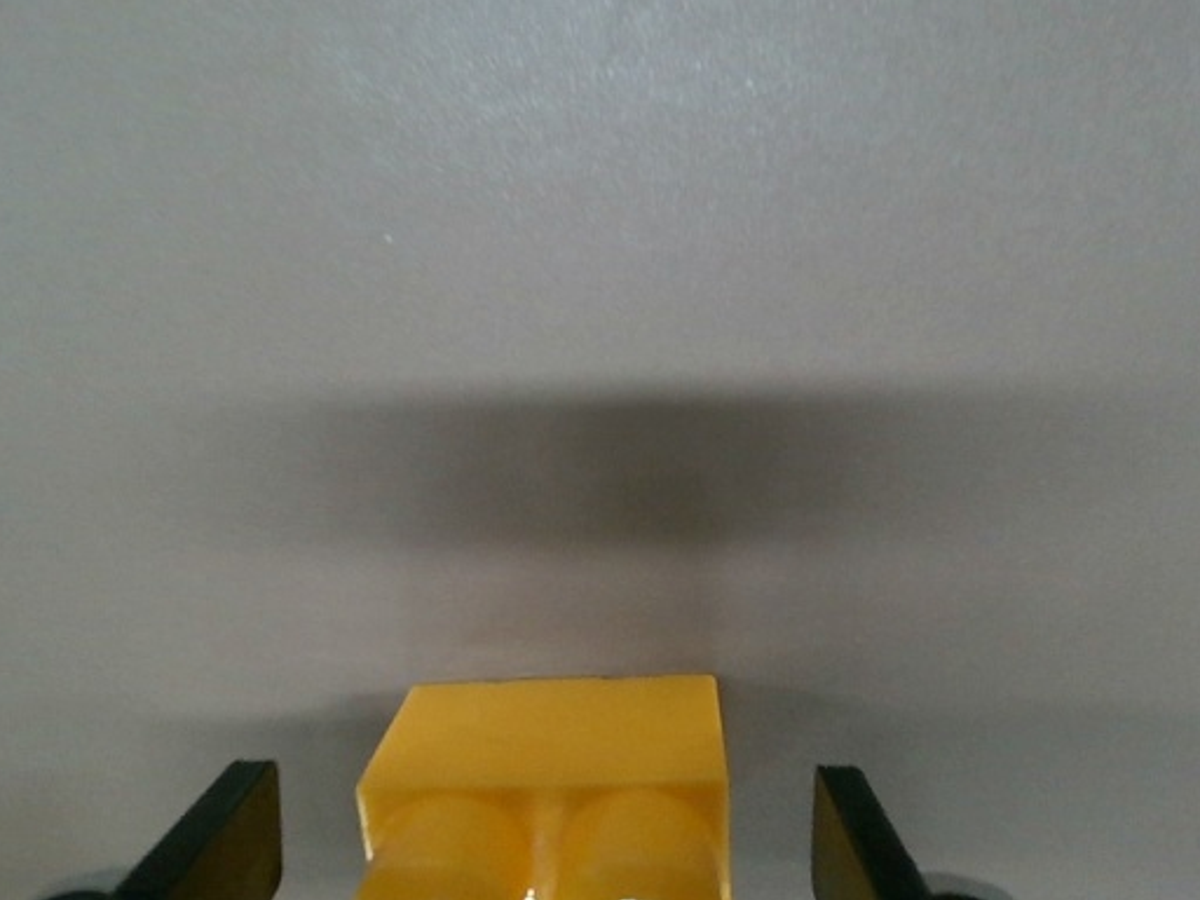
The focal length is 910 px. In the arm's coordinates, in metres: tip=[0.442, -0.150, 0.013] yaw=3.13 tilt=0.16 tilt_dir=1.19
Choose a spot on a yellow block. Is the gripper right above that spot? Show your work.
Yellow block: pixel (544, 840)
Spot straight below the gripper: (550, 784)
Error right in the picture ≈ 0.002 m
Error up in the picture ≈ 0.000 m
Picture right, in the arm's axes = (cos(yaw), sin(yaw)) = (cos(3.13), sin(3.13)) = (-1.000, 0.012)
Picture up, in the arm's axes = (-sin(yaw), cos(yaw)) = (-0.012, -1.000)
Move = error right × picture right + error up × picture up = 0.002 × (-1.000, 0.012) + 0.000 × (-0.012, -1.000) = (-0.002, 0.000) m
New position = tip + move = (0.442, -0.150) + (-0.002, 0.000) = (0.440, -0.150) m
Length of the move = √((-0.002)² + 0.000²) = 0.002 m
Lined up (within 0.02 m)? 0.002 < 0.02, so yes
